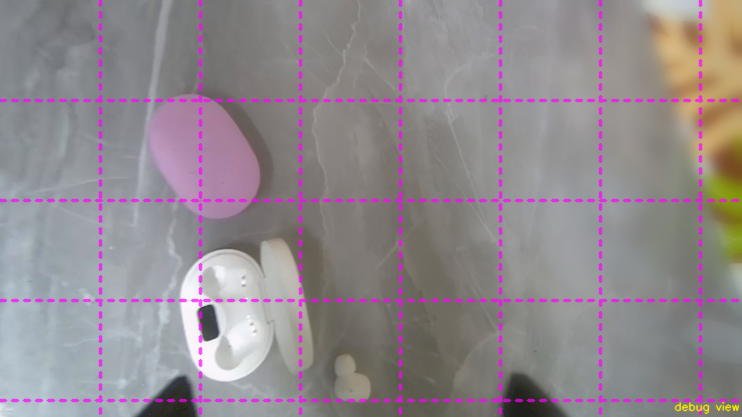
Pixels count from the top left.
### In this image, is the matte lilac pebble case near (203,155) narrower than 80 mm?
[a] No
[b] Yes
[b]

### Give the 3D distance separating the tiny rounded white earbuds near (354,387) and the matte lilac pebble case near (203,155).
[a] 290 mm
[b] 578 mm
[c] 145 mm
[c]

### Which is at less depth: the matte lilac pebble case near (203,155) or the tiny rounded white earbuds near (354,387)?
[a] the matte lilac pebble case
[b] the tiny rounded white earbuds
[a]

